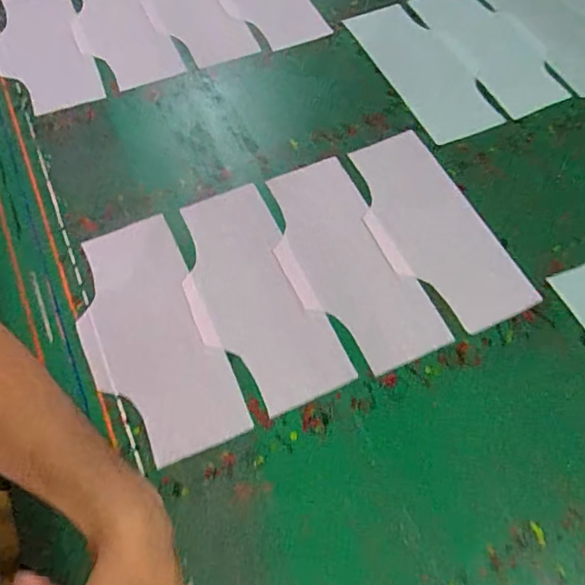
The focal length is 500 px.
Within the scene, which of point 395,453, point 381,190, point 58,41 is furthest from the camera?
point 58,41

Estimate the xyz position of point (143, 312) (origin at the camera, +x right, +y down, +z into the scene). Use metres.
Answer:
(-0.171, 0.023, 0.579)

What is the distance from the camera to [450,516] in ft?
1.598

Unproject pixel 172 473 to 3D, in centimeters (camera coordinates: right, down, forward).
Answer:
(-11.8, 17.8, 49.6)

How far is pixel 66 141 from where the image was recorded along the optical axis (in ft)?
2.290

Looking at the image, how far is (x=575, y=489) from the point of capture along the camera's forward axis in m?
0.498

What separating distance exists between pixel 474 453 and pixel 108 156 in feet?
1.928

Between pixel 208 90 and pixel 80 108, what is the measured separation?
0.182 metres

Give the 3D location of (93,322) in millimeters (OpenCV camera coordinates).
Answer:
(-225, 34, 569)

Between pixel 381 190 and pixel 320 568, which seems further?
pixel 381 190

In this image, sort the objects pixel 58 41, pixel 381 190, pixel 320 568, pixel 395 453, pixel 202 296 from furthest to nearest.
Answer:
pixel 58 41, pixel 381 190, pixel 202 296, pixel 395 453, pixel 320 568

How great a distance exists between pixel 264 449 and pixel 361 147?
42.0 centimetres

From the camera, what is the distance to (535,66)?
88.8 centimetres

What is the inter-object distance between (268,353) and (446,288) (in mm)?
227

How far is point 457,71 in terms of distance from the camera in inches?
35.56

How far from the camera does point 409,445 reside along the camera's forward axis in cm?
51.5

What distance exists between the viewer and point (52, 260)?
60.3cm

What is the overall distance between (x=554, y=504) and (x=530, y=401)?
0.102m

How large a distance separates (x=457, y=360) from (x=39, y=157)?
0.589 metres

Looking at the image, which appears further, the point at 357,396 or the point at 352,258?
the point at 352,258

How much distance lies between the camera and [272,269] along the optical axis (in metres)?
0.607

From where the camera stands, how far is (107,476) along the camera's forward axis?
1.103ft

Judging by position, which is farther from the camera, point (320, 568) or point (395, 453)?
point (395, 453)
